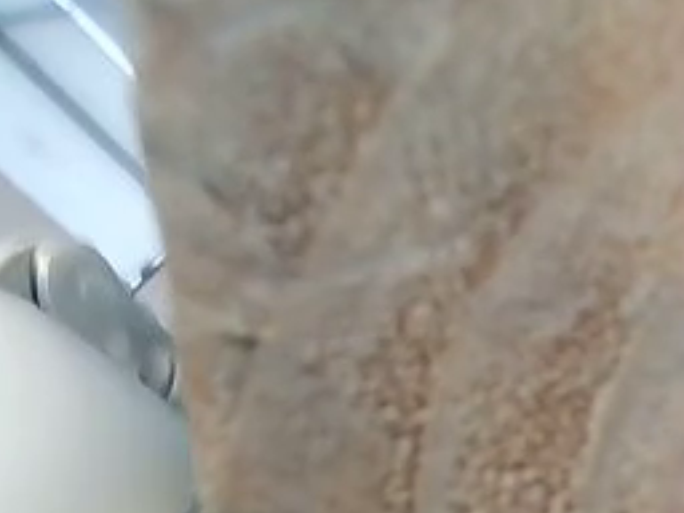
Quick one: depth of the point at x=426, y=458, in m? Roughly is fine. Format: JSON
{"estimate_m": 0.05}
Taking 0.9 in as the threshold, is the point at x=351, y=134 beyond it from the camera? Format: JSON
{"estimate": true}
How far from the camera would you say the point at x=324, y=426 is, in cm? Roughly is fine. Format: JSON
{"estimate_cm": 6}
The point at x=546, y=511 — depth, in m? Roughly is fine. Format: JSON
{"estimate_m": 0.05}
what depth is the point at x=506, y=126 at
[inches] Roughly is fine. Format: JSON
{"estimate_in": 2}
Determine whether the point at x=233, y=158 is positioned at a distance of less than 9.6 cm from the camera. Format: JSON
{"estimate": true}
